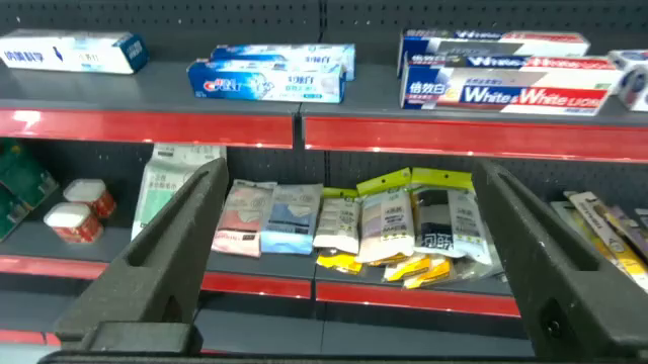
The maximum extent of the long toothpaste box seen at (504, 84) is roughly 0.231 metres.
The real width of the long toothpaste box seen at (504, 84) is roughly 0.065 metres.
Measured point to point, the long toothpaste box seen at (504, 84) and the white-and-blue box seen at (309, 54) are 0.245 metres apart.
